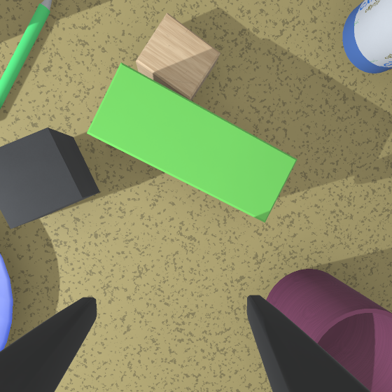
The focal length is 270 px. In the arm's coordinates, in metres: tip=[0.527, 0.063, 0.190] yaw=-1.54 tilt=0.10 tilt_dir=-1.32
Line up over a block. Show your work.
Block: at (190, 143)
Spot straight below the gripper: (168, 243)
Error right in the picture ≈ 0.014 m
Error up in the picture ≈ 0.081 m
Picture right, in the arm's axes = (cos(yaw), sin(yaw)) = (cos(-1.54), sin(-1.54)) = (0.031, -1.000)
Picture up, in the arm's axes = (-sin(yaw), cos(yaw)) = (1.000, 0.031)
Move = error right × picture right + error up × picture up = 0.014 × (0.031, -1.000) + 0.081 × (1.000, 0.031) = (0.081, -0.011) m
New position = tip + move = (0.527, 0.063) + (0.081, -0.011) = (0.608, 0.052) m
Length of the move = √(0.081² + (-0.011)²) = 0.082 m
Lined up before moving (within 0.02 m)? 0.082 ≥ 0.02, so no
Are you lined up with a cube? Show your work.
Cube: at (42, 176)
Spot straight below the gripper: (168, 243)
Error right in the picture ≈ -0.081 m
Error up in the picture ≈ 0.061 m
Picture right, in the arm's axes = (cos(yaw), sin(yaw)) = (cos(-1.54), sin(-1.54)) = (0.031, -1.000)
Picture up, in the arm's axes = (-sin(yaw), cos(yaw)) = (1.000, 0.031)
Move = error right × picture right + error up × picture up = -0.081 × (0.031, -1.000) + 0.061 × (1.000, 0.031) = (0.058, 0.083) m
New position = tip + move = (0.527, 0.063) + (0.058, 0.083) = (0.585, 0.146) m
Length of the move = √(0.058² + 0.083²) = 0.101 m
Lined up (within 0.02 m)? 0.101 ≥ 0.02, so no
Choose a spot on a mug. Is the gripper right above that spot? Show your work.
Mug: at (350, 336)
Spot straight below the gripper: (168, 243)
Error right in the picture ≈ 0.164 m
Error up in the picture ≈ -0.090 m
Picture right, in the arm's axes = (cos(yaw), sin(yaw)) = (cos(-1.54), sin(-1.54)) = (0.031, -1.000)
Picture up, in the arm's axes = (-sin(yaw), cos(yaw)) = (1.000, 0.031)
Move = error right × picture right + error up × picture up = 0.164 × (0.031, -1.000) + (-0.090) × (1.000, 0.031) = (-0.085, -0.167) m
New position = tip + move = (0.527, 0.063) + (-0.085, -0.167) = (0.442, -0.104) m
Length of the move = √((-0.085)² + (-0.167)²) = 0.187 m
Lined up (within 0.02 m)? 0.187 ≥ 0.02, so no
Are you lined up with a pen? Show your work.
Pen: at (23, 49)
Spot straight below the gripper: (168, 243)
Error right in the picture ≈ -0.106 m
Error up in the picture ≈ 0.156 m
Picture right, in the arm's axes = (cos(yaw), sin(yaw)) = (cos(-1.54), sin(-1.54)) = (0.031, -1.000)
Picture up, in the arm's axes = (-sin(yaw), cos(yaw)) = (1.000, 0.031)
Move = error right × picture right + error up × picture up = -0.106 × (0.031, -1.000) + 0.156 × (1.000, 0.031) = (0.153, 0.111) m
New position = tip + move = (0.527, 0.063) + (0.153, 0.111) = (0.680, 0.174) m
Length of the move = √(0.153² + 0.111²) = 0.189 m
Lined up (within 0.02 m)? 0.189 ≥ 0.02, so no
